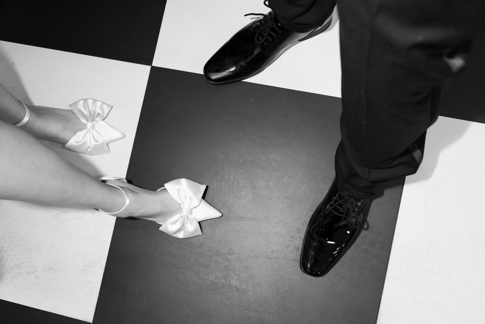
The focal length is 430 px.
Would you say the black patent leather dress shoe @ (332, 231) or the point at (101, 19) is farther from the camera?
Answer:
The point at (101, 19)
Is the point at (396, 105) more remote from the camera than the point at (169, 236)? (yes/no)
Answer:
No
Where along the depth axis is the satin bow on shoe @ (188, 209), counting from the camera? A rough figure will do. Say it as you would aloud.
Answer:
Eight hundred sixty-eight millimetres
